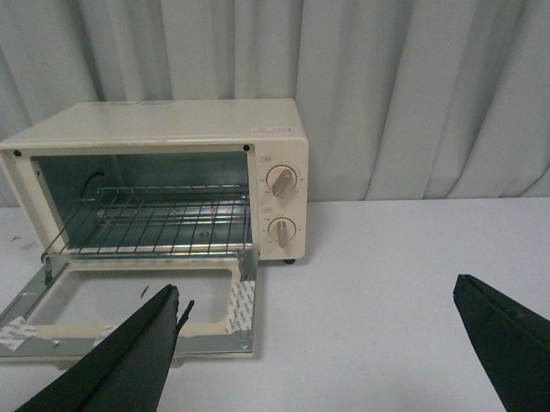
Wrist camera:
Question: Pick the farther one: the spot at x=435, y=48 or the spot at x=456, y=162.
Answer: The spot at x=456, y=162.

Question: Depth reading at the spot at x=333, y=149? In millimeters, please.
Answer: 565 mm.

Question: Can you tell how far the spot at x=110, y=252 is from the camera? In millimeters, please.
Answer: 445 mm.

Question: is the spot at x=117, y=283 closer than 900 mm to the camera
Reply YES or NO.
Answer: YES.

